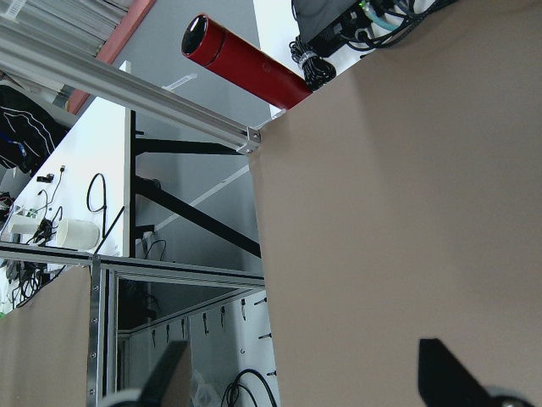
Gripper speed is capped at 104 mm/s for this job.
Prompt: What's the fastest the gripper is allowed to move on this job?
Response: The gripper speed is capped at 104 mm/s.

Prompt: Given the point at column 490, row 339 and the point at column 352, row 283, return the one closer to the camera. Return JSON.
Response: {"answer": "point at column 490, row 339"}

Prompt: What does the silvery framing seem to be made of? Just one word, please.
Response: Metal

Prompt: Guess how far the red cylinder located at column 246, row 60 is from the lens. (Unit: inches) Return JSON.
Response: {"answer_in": 24.0}

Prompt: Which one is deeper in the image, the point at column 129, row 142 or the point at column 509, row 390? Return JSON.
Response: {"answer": "point at column 129, row 142"}

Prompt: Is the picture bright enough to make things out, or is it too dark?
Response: It is bright enough to make most things out, though some areas under the tables are shadowy.

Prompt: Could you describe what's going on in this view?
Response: The view looks like a workshop or lab, seen at a tilt, with a large plain brown surface filling much of the right side. A shiny red cylinder with a dark end sits near the top beside bundled black cables, and silvery framing crosses the left side. Beyond it are a white tabletop with more cables and a white panel with black hooks.

